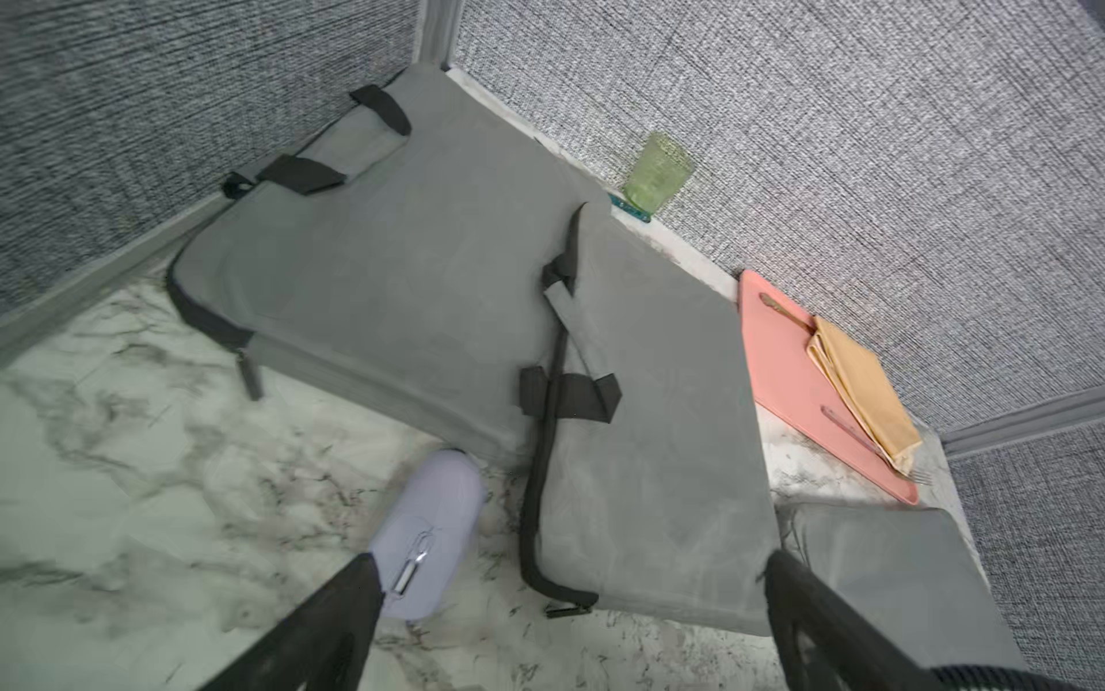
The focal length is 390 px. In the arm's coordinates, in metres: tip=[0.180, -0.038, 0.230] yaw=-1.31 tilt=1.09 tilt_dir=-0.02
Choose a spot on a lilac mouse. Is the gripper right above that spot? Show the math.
Lilac mouse: at (427, 537)
Spot straight below the gripper: (417, 589)
Offset right in the picture ≈ 0.001 m
Offset up in the picture ≈ 0.027 m
Picture right, in the arm's axes = (cos(yaw), sin(yaw)) = (cos(-1.31), sin(-1.31)) = (0.258, -0.966)
Picture up, in the arm's axes = (-sin(yaw), cos(yaw)) = (0.966, 0.258)
Move = offset right × picture right + offset up × picture up = 0.001 × (0.258, -0.966) + 0.027 × (0.966, 0.258) = (0.026, 0.006) m
New position = tip + move = (0.180, -0.038) + (0.026, 0.006) = (0.206, -0.032) m
Distance to move = √(0.026² + 0.006²) = 0.027 m
Lined up (within 0.02 m)? 0.027 ≥ 0.02, so no
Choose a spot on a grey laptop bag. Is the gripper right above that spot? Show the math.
Grey laptop bag: at (644, 448)
Spot straight below the gripper: (417, 589)
Offset right in the picture ≈ 0.171 m
Offset up in the picture ≈ 0.102 m
Picture right, in the arm's axes = (cos(yaw), sin(yaw)) = (cos(-1.31), sin(-1.31)) = (0.258, -0.966)
Picture up, in the arm's axes = (-sin(yaw), cos(yaw)) = (0.966, 0.258)
Move = offset right × picture right + offset up × picture up = 0.171 × (0.258, -0.966) + 0.102 × (0.966, 0.258) = (0.143, -0.139) m
New position = tip + move = (0.180, -0.038) + (0.143, -0.139) = (0.323, -0.177) m
Distance to move = √(0.143² + (-0.139)²) = 0.199 m
Lined up (within 0.02 m)? 0.199 ≥ 0.02, so no
